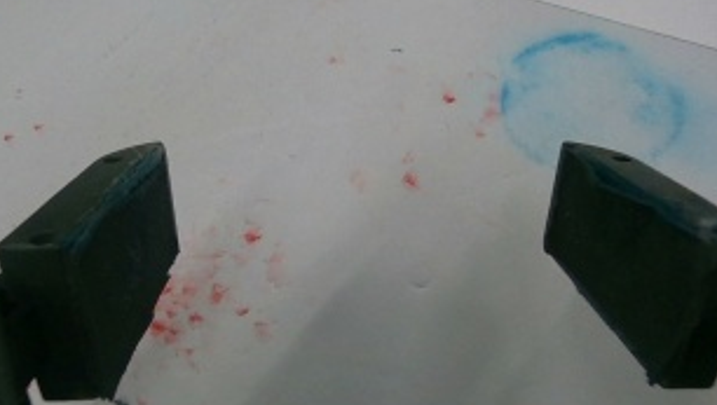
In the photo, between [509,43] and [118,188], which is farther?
[509,43]

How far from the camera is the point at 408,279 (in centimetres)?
12.5

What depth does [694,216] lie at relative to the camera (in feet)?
0.24

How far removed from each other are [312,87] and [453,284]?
0.08 meters

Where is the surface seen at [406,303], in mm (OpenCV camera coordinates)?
(11, 24, 122)

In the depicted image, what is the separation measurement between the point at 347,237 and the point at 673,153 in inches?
3.30

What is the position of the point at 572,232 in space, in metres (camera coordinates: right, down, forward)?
(0.039, 0.006, 0.094)

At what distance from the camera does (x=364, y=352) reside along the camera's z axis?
11.8 centimetres

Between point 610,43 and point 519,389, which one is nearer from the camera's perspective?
point 519,389

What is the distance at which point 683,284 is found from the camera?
0.07m

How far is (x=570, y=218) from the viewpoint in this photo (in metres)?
0.10

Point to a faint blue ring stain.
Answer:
(596, 101)

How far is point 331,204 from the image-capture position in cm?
14.0

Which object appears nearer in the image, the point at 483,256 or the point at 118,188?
the point at 118,188

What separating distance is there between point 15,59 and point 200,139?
0.11m

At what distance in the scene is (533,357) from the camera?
0.366 feet

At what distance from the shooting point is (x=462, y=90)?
150 millimetres
